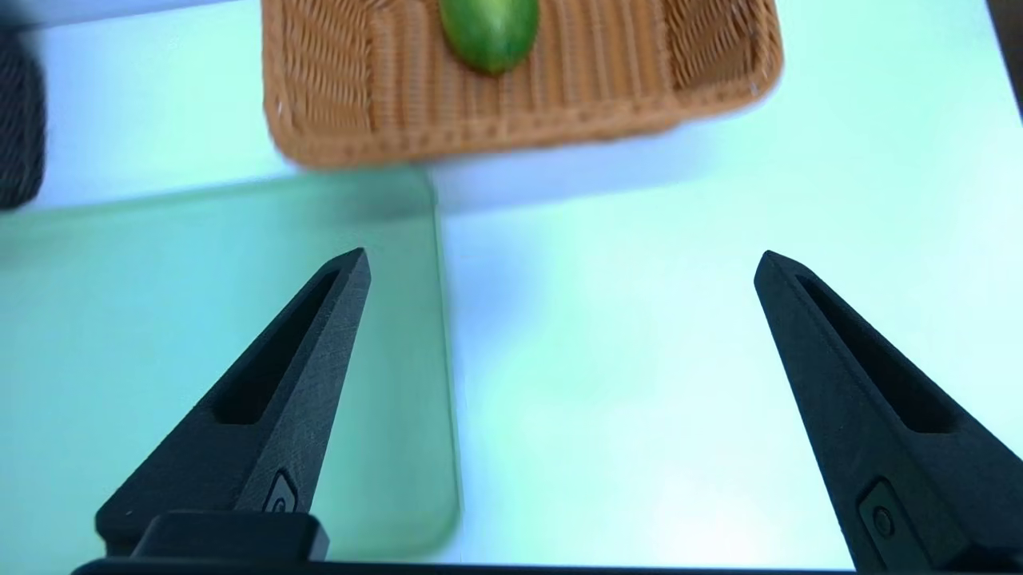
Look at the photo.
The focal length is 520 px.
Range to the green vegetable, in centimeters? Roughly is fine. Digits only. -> 36
